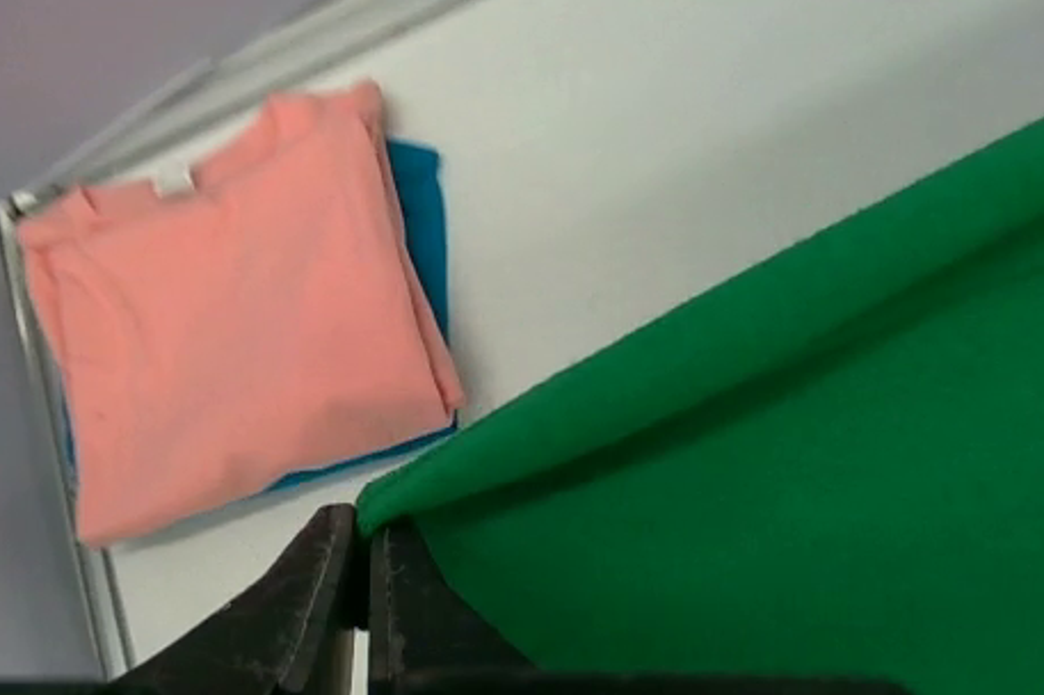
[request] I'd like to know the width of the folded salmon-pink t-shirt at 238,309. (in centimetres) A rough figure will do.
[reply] It measures about 25 cm.
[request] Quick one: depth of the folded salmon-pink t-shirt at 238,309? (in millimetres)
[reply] Somewhere near 514 mm.
